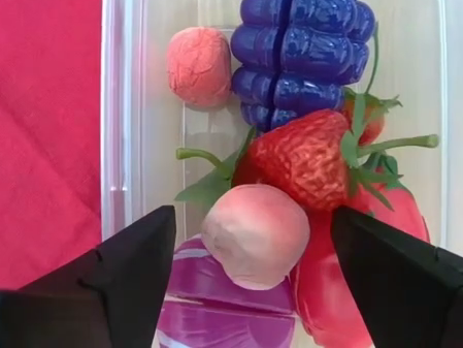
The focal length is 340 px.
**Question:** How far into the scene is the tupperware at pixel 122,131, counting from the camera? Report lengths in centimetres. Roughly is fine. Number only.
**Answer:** 14

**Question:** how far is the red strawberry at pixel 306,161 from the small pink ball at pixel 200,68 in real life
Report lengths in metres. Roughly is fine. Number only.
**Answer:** 0.05

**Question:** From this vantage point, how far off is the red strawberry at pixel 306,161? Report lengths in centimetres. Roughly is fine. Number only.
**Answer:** 10

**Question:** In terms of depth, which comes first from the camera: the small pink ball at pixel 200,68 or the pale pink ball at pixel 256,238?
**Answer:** pale pink ball

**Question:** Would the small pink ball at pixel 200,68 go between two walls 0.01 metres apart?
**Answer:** no

